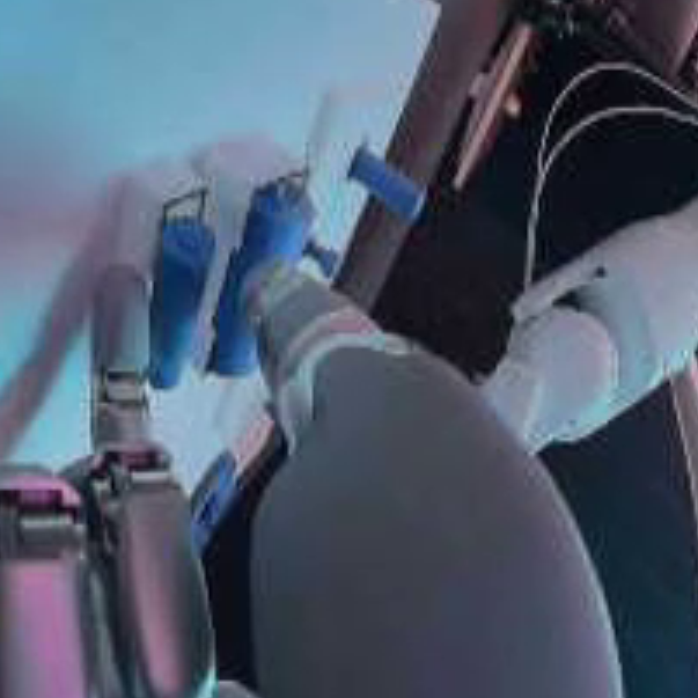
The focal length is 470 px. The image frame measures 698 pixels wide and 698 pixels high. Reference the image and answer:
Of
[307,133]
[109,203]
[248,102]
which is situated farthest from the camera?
[307,133]

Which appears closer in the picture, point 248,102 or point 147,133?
point 147,133

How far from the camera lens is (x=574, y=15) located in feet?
1.883

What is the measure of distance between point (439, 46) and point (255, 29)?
0.914 feet

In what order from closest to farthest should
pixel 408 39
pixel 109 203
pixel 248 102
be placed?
1. pixel 109 203
2. pixel 248 102
3. pixel 408 39

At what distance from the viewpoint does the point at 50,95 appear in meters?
0.079

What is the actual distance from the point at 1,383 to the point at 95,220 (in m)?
0.043

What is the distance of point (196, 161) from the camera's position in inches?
5.31

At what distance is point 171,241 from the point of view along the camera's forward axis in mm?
114

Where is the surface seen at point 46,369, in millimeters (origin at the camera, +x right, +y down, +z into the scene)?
(-85, 3, 115)

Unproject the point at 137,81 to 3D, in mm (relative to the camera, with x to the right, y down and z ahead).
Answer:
(-48, -54, 101)

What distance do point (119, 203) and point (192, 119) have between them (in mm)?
31

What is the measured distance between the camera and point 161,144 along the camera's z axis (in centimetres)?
12.0

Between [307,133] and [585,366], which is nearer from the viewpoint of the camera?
[307,133]

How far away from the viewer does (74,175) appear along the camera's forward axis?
95 mm

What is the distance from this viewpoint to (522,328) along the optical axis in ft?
1.308

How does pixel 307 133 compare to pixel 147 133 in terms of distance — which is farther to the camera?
pixel 307 133

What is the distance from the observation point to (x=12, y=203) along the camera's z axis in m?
0.081

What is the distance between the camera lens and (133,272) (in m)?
0.122

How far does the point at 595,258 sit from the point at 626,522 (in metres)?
1.589

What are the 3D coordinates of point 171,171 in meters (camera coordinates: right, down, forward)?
(-0.048, -0.041, 0.123)

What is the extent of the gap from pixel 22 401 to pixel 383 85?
24.4 centimetres
